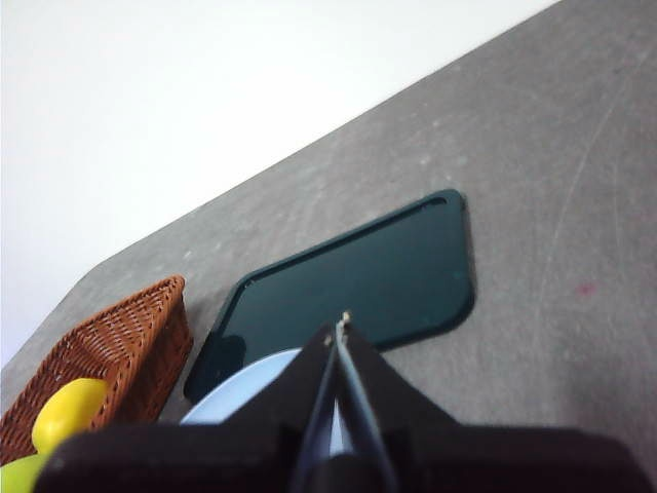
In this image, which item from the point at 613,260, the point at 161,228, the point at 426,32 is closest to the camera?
the point at 613,260

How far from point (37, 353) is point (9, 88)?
1.520 feet

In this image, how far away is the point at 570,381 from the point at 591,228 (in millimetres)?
112

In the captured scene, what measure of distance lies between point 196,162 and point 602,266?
0.734 metres

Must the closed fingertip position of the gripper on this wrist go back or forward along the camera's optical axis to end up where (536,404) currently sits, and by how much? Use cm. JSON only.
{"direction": "forward", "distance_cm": 10.5}

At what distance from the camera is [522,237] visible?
12.73 inches

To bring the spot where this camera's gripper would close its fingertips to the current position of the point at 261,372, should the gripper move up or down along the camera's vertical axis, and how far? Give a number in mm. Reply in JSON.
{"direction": "down", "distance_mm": 51}

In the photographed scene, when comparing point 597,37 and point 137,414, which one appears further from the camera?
point 597,37

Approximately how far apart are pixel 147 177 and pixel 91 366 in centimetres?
45.3

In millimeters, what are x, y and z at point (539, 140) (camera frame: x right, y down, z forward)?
(175, -91, 402)

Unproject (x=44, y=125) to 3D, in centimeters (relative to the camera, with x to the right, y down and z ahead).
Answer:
(-53.0, -21.7, 84.4)

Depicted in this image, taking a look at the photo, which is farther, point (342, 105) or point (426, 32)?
point (342, 105)

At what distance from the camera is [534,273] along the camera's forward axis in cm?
29.3

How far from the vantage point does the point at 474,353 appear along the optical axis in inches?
10.72

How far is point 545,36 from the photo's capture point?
1.844 ft

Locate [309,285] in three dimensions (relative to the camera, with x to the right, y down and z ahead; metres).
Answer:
(-0.025, 0.037, 0.426)

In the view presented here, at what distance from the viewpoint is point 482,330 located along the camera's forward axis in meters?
0.282

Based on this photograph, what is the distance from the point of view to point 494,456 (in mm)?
54

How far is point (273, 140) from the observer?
81.0 cm

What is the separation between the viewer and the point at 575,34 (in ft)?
1.700

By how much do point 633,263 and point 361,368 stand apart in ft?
0.736

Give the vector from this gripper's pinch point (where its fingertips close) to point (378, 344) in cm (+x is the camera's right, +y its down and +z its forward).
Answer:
(2.7, 3.7, 18.7)

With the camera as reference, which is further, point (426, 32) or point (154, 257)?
point (154, 257)

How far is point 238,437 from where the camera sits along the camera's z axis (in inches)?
2.20

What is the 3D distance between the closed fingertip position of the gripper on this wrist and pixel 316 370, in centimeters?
2.5

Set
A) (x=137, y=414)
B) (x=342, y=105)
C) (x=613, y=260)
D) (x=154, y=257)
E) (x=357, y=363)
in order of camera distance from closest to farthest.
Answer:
(x=357, y=363) → (x=613, y=260) → (x=137, y=414) → (x=342, y=105) → (x=154, y=257)

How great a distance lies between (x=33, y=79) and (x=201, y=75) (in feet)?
0.994
